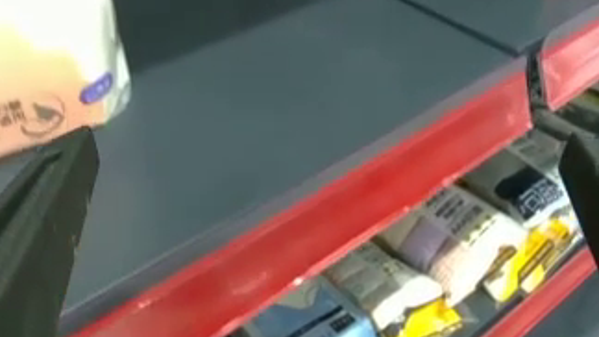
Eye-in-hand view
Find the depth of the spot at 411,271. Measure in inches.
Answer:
approx. 29.2 inches
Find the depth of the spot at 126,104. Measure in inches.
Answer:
approx. 14.3 inches
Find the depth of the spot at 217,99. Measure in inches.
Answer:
approx. 14.4 inches
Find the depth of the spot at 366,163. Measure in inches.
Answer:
approx. 13.0 inches
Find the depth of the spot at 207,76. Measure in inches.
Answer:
approx. 15.1 inches
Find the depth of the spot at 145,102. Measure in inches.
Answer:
approx. 14.4 inches
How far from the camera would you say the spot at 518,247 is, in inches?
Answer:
approx. 29.4 inches
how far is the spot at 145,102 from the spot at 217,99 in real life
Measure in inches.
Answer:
approx. 1.7 inches
